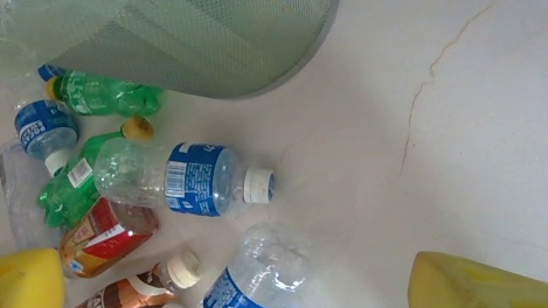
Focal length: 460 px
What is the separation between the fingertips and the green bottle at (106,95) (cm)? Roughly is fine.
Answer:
41 centimeters
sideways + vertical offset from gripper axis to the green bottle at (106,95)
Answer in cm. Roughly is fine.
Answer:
13 centimeters left, 13 centimeters down
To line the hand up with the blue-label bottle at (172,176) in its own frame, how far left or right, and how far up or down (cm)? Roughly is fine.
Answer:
5 centimeters left, 16 centimeters down
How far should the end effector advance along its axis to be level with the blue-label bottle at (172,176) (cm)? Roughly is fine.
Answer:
26 centimeters
